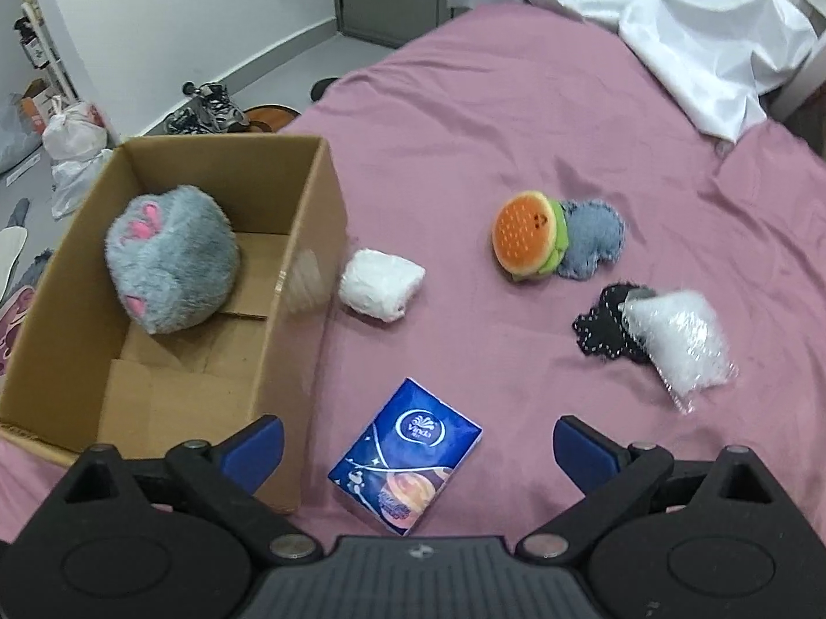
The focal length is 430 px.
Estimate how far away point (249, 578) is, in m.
0.05
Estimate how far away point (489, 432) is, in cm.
22.9
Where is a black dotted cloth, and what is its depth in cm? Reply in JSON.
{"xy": [598, 324], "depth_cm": 24.6}
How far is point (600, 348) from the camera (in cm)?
24.1
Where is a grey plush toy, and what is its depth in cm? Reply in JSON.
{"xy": [171, 260], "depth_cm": 20.8}
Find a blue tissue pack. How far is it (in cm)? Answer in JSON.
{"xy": [406, 454], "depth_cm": 20.9}
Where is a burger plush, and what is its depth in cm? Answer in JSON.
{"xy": [528, 243], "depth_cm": 25.5}
